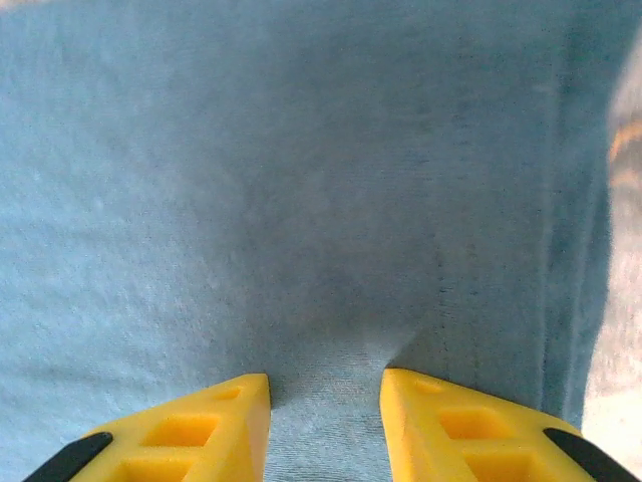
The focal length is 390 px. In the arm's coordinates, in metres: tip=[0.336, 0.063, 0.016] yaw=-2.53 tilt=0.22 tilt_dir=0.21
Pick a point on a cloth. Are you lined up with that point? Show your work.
Cloth: pixel (317, 195)
Going straight down, the gripper lands at: (330, 377)
Error right in the picture ≈ -0.002 m
Error up in the picture ≈ 0.046 m
Picture right, in the arm's axes = (cos(yaw), sin(yaw)) = (cos(-2.53), sin(-2.53)) = (-0.819, -0.574)
Picture up, in the arm's axes = (-sin(yaw), cos(yaw)) = (0.574, -0.819)
Move = error right × picture right + error up × picture up = -0.002 × (-0.819, -0.574) + 0.046 × (0.574, -0.819) = (0.028, -0.037) m
Goal = tip + move = (0.336, 0.063) + (0.028, -0.037) = (0.364, 0.026) m
Length of the move = √(0.028² + (-0.037)²) = 0.046 m
Lined up (within 0.02 m)? 0.046 ≥ 0.02, so no
